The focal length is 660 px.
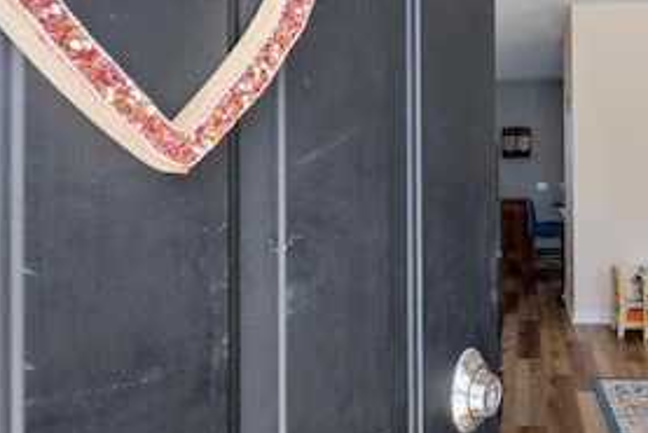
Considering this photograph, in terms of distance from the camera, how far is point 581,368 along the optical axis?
3.96 metres

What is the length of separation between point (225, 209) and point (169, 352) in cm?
9

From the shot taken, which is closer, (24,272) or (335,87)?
(24,272)

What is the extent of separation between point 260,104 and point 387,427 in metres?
0.28

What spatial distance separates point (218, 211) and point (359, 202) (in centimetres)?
13

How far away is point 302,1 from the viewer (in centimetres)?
43

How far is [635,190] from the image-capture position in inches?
190

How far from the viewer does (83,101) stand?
342mm

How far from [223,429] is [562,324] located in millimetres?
5157

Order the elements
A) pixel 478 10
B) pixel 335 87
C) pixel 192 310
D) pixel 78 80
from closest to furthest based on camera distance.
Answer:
pixel 78 80
pixel 192 310
pixel 335 87
pixel 478 10

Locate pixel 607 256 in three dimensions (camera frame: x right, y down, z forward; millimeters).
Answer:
(2241, 323, 4947)

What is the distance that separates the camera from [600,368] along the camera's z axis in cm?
393

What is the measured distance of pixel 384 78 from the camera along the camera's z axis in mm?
529

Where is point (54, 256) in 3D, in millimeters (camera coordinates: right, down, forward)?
(-122, 17, 351)

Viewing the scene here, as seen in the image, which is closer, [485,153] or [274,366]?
[274,366]

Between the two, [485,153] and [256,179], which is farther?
[485,153]

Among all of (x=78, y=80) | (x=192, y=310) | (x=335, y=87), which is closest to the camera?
(x=78, y=80)

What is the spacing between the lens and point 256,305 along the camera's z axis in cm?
45

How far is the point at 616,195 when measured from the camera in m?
4.88

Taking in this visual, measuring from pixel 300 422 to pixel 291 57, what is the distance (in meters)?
0.25

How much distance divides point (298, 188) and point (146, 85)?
0.13m

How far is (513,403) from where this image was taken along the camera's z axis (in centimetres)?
344

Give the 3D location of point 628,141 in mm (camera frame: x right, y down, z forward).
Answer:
(2385, -580, 4809)
